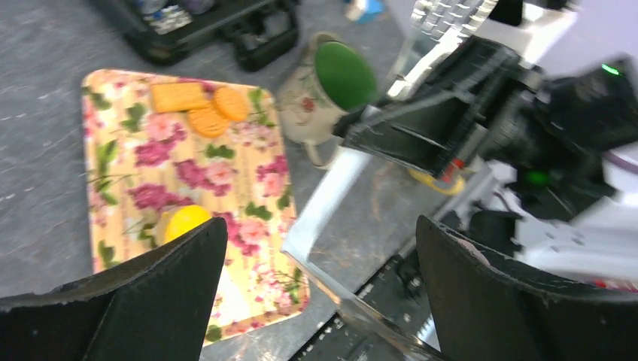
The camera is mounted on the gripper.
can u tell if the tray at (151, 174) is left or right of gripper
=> left
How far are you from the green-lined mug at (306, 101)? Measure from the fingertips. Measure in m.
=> 0.272 metres
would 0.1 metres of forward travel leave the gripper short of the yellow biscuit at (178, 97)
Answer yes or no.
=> yes
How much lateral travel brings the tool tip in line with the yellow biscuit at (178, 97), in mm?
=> left by 162 millimetres
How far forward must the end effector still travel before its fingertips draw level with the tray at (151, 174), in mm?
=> 145 millimetres
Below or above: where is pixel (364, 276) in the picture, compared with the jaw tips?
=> below
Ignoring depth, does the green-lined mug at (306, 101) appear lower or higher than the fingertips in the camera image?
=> higher
